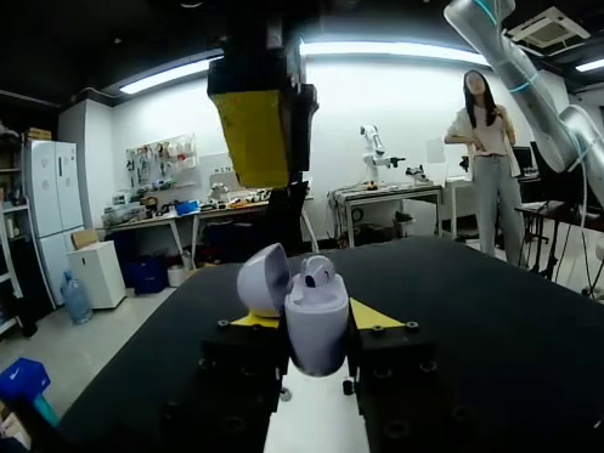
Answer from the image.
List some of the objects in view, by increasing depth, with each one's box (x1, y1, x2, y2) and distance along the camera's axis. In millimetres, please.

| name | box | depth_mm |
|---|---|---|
| white wireless earbud | [300, 255, 335, 288] | 109 |
| blue plastic bin | [122, 257, 168, 295] | 2126 |
| blue plastic bin | [175, 200, 199, 215] | 2532 |
| white pegboard | [125, 134, 198, 189] | 2907 |

